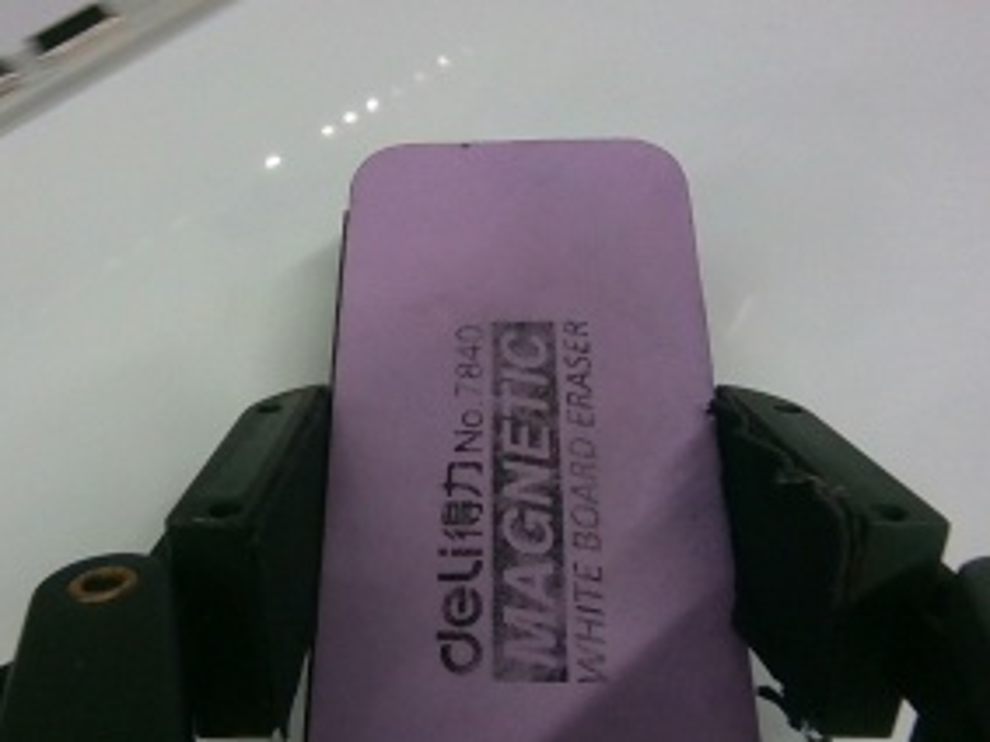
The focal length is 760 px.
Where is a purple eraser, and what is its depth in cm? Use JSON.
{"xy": [533, 708], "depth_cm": 7.7}
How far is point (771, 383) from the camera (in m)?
0.129
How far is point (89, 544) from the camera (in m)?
0.124
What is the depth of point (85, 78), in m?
0.161
